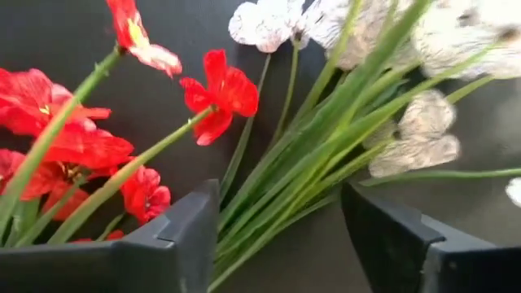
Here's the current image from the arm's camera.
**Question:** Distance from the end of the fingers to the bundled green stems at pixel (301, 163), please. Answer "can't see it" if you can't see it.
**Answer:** About 0.021 meters.

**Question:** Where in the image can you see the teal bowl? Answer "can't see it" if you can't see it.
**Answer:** can't see it

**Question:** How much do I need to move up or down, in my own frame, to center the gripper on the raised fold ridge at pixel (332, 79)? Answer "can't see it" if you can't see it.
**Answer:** can't see it

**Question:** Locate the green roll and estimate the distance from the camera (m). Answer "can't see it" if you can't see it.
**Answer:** can't see it

